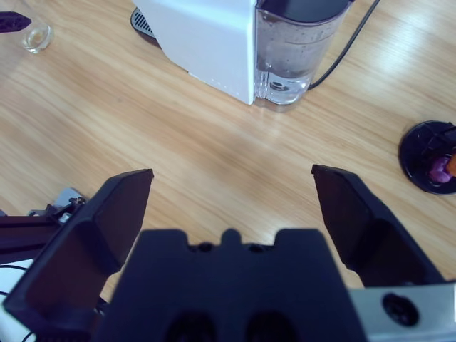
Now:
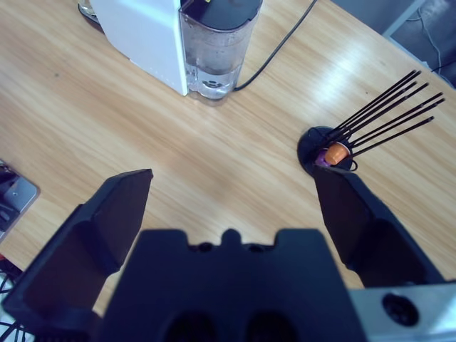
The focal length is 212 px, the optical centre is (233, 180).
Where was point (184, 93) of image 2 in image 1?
[250, 102]
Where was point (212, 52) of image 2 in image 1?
[296, 52]
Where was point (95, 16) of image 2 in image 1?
[149, 30]
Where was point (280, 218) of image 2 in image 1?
hidden
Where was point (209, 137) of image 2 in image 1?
[282, 150]
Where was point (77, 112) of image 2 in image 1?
[143, 138]
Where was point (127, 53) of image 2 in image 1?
[186, 65]
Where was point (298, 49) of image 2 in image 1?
[389, 25]
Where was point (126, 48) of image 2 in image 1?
[185, 61]
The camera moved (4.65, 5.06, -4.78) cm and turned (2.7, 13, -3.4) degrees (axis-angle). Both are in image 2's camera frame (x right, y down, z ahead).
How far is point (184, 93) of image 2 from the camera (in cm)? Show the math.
Same point in image 1: (250, 102)
Lens distortion: small
Without the rotation = (250, 102) rotated by (-2.7, -13, 3.4) degrees = (206, 113)
Disparity in x = 206 - 184 = 22 px
Pixels from centre = 206 - 233 = -27 px
Depth = (focal length * move right - pixels from centre * move ahead) / disparity = (212 * 4.65 - (-27) * (-4.78)) / 22 = (985.8 - 129.06) / 22 = 856.74 / 22 = 38.9 cm
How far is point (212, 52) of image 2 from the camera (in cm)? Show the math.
Same point in image 1: (296, 52)
Lens distortion: small
Without the rotation = (296, 52) rotated by (-2.7, -13, 3.4) degrees = (252, 73)
Disparity in x = 252 - 212 = 40 px
Pixels from centre = 252 - 233 = 19 px
Depth = (focal length * move right - pixels from centre * move ahead) / disparity = (212 * 4.65 - 19 * (-4.78)) / 40 = (985.8 - (-90.82)) / 40 = 1076.62 / 40 = 26.9 cm
